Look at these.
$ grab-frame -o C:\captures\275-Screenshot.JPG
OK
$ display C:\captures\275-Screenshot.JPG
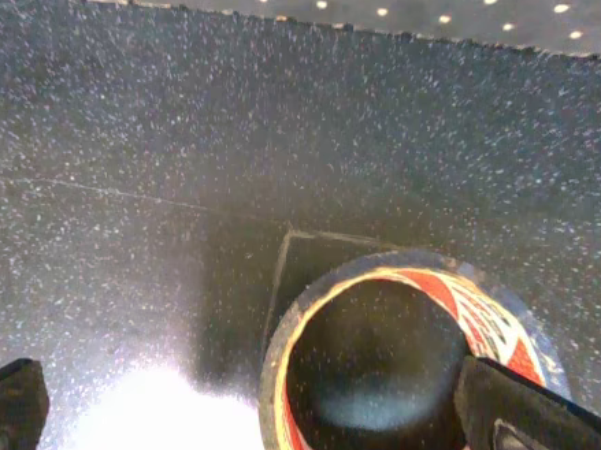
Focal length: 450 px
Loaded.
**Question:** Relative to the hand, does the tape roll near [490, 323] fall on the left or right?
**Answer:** right

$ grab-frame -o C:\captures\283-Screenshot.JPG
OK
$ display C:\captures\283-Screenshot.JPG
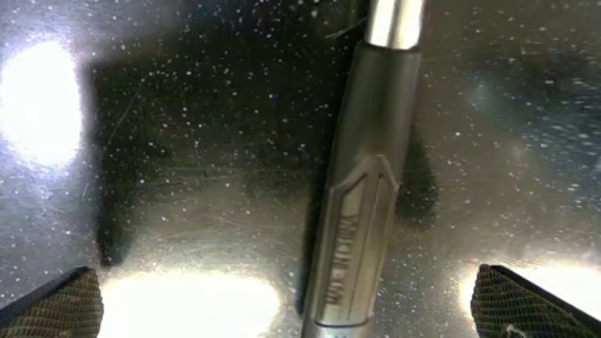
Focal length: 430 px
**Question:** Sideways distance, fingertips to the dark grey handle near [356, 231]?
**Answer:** right 15 millimeters

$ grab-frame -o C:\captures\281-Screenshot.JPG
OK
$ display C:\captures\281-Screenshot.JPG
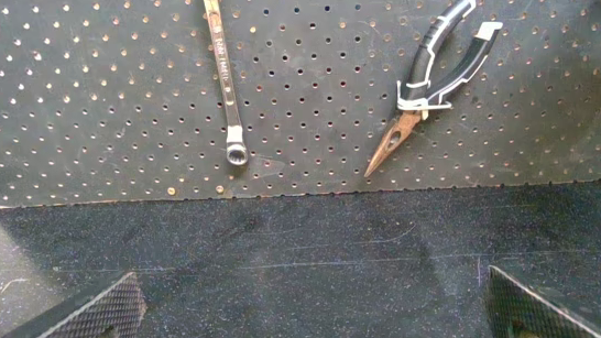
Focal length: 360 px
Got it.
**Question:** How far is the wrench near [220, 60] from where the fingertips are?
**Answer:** 250 millimeters

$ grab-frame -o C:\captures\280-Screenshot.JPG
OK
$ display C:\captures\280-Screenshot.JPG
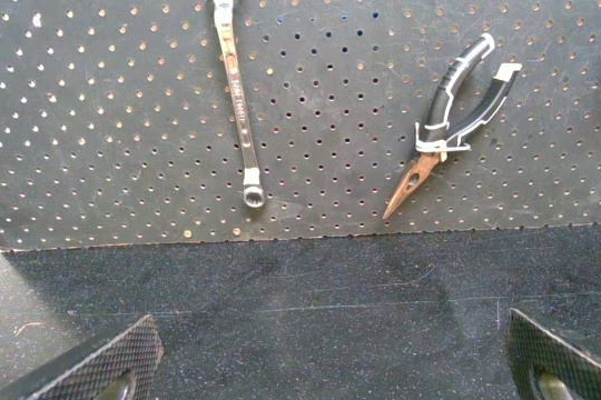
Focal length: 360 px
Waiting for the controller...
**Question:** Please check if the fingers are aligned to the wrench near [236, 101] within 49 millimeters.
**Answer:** no

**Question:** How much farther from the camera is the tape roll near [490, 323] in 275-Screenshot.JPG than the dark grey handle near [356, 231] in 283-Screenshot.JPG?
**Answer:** 45 millimeters

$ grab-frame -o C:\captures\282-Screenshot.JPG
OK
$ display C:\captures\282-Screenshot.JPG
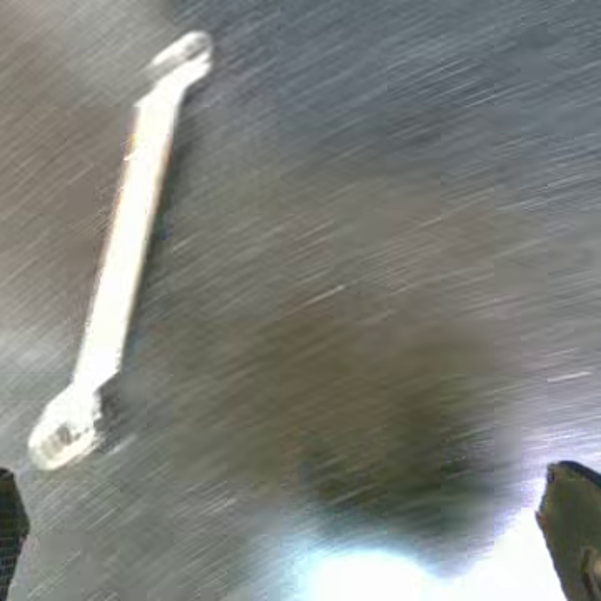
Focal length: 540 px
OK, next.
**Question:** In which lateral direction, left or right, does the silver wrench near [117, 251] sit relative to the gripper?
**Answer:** left

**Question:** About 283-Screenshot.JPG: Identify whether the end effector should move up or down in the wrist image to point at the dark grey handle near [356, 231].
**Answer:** up

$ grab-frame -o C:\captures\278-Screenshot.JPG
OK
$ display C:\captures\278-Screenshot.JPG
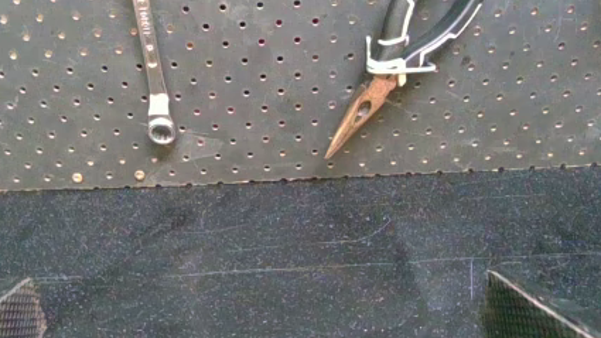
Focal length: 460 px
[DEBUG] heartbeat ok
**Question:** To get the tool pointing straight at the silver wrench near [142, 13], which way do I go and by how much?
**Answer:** left 87 millimeters and up 10 millimeters

